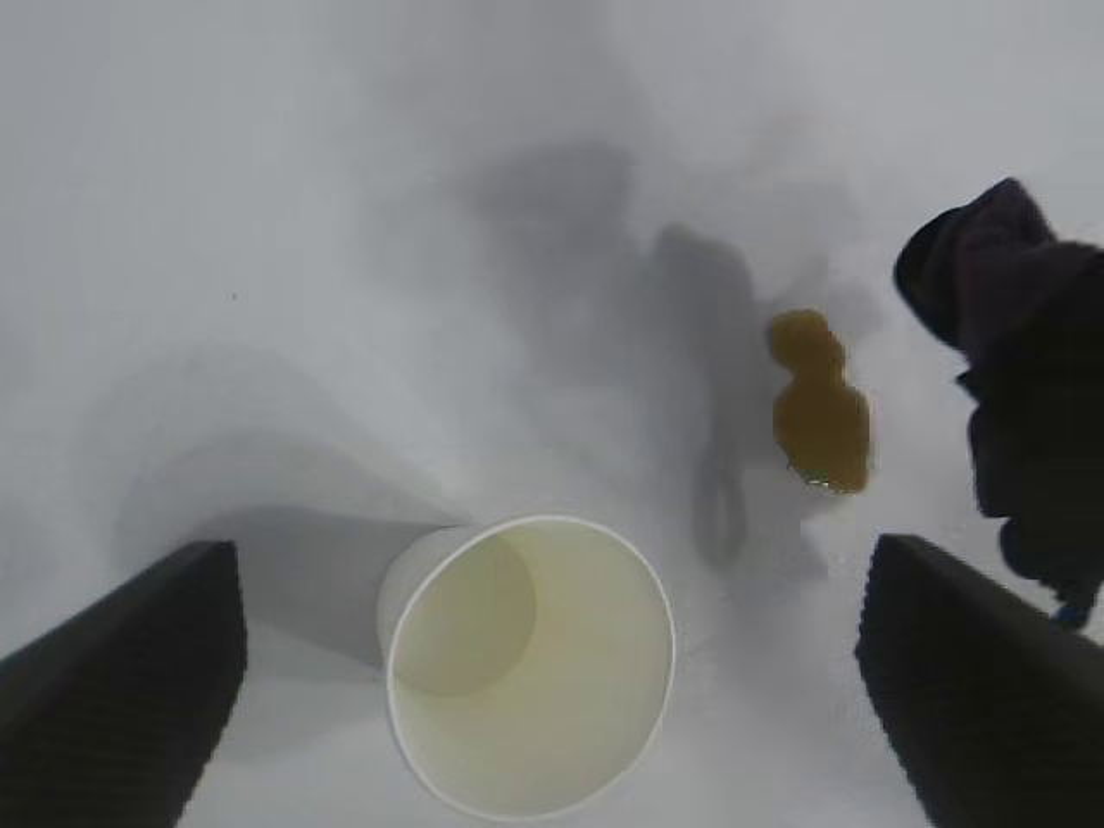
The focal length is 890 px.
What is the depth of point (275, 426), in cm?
25.5
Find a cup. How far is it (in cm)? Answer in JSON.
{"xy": [532, 664], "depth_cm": 26.6}
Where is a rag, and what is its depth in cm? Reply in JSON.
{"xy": [1018, 345], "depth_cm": 19.8}
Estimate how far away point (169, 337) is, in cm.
24.6
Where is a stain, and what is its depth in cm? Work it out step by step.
Pixel: (820, 414)
Edges: (818, 312), (824, 486)
Apparent size = sqrt((824 - 818)^2 + (486 - 312)^2) = 174 px
True size ≈ 6.2 cm
Depth = focal length * true size / apparent size = 890 * 6.2 / 174 = 31.7 cm
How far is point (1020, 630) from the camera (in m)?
0.09
